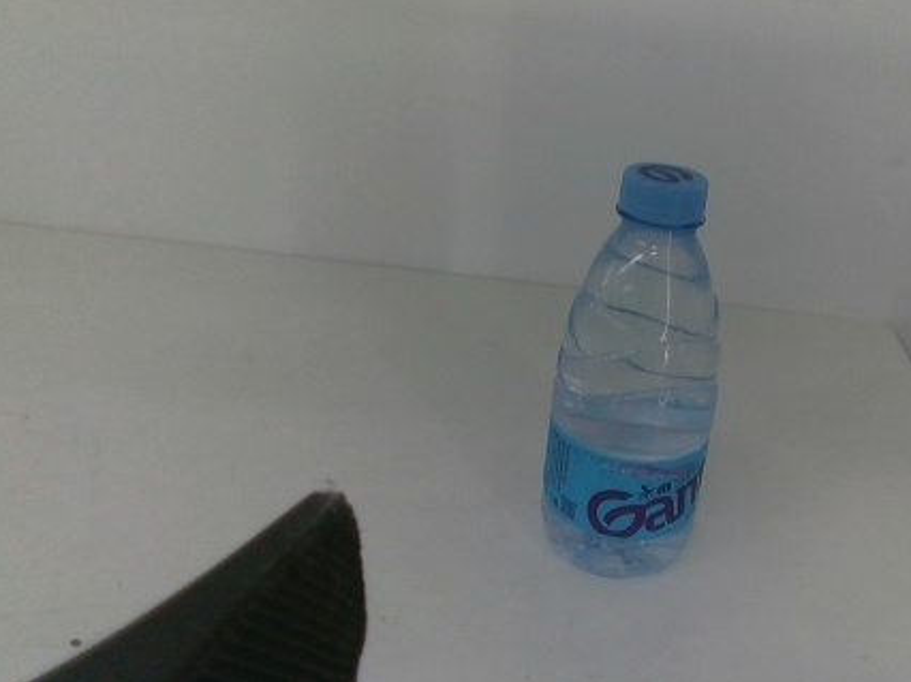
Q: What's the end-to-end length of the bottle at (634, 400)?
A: Best guess, 6.5 in.
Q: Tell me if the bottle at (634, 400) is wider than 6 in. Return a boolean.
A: False
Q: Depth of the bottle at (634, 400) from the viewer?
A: Looks like 14.0 in.
